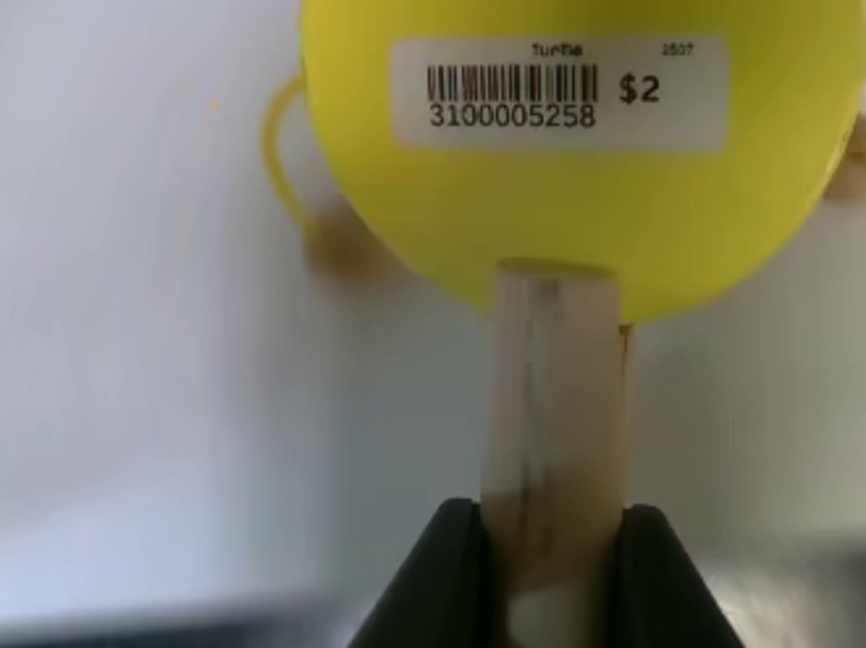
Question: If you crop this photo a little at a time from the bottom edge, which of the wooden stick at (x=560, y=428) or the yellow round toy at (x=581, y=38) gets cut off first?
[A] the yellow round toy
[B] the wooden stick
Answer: [B] the wooden stick

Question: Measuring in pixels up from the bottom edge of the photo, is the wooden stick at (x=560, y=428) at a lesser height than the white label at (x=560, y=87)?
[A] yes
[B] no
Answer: [A] yes

